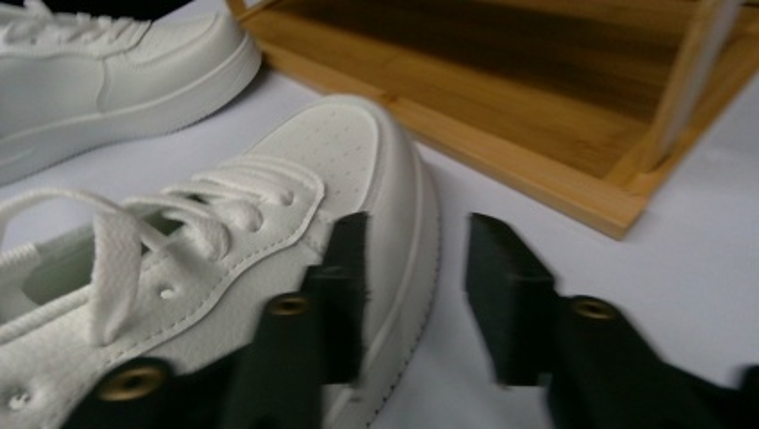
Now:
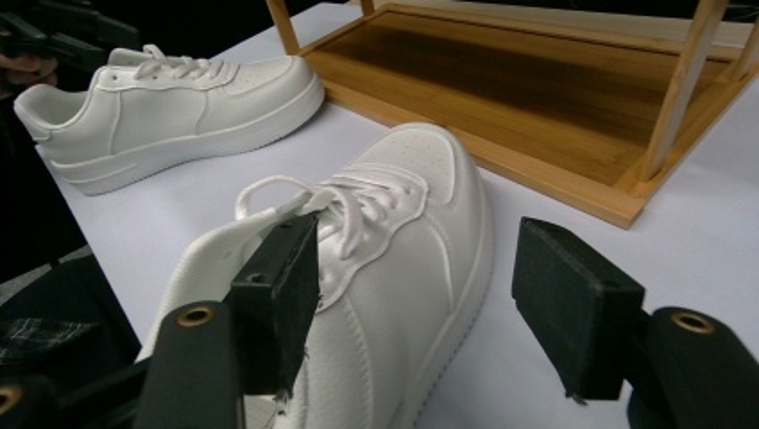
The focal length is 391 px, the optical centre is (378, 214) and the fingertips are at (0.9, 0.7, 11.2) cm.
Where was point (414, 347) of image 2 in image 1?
out of view
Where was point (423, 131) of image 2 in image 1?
[345, 107]
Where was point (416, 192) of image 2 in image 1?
[301, 200]
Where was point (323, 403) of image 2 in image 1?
out of view
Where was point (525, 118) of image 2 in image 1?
[496, 86]
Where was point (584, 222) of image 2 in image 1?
[564, 229]
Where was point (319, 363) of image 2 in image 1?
out of view
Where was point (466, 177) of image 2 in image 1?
[392, 172]
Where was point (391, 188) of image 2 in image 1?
[263, 196]
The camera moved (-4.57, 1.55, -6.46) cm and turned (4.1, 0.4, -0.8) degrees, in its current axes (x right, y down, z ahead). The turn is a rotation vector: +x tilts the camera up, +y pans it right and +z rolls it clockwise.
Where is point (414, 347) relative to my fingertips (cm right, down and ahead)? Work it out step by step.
Same point in image 1: out of view, so can't triangulate
Depth by eye ≈ 16.8 cm
Right of the camera = (x - centre x) * depth / focal length = (414 - 378) * 16.8 / 391 = 1.5 cm
Down from the camera = (y - centre y) * depth / focal length = (347 - 214) * 16.8 / 391 = 5.7 cm
Offset = (right, down, depth) - fingertips = (1.5, 5.7, 16.8) - (0.9, 0.7, 11.2) = (0.6, 5.0, 5.6) cm
If I closed now, would that point be between the fingertips? no
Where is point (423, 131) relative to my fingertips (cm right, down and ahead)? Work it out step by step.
Same point in image 1: (345, 107)
Lens distortion: small
Corrected for the turn = (345, 107) rotated by (-4.1, -0.4, 0.8) degrees = (344, 136)
Parallax in x = 344 - 423 = -79 px
Pixels from centre = 344 - 378 = -34 px
Depth = (focal length * move right - pixels from centre * move ahead) / parallax = (391 * (-4.57) - (-34) * (-6.46)) / (-79) = (-1786.87 - 219.64) / (-79) = -2006.51 / (-79) = 25.4 cm
Right of the camera = (x - centre x) * depth / focal length = (423 - 378) * 25.4 / 391 = 2.9 cm
Down from the camera = (y - centre y) * depth / focal length = (131 - 214) * 25.4 / 391 = -5.4 cm
Offset = (right, down, depth) - fingertips = (2.9, -5.4, 25.4) - (0.9, 0.7, 11.2) = (2.0, -6.1, 14.2) cm
If I closed now, would that point be between the fingertips? no
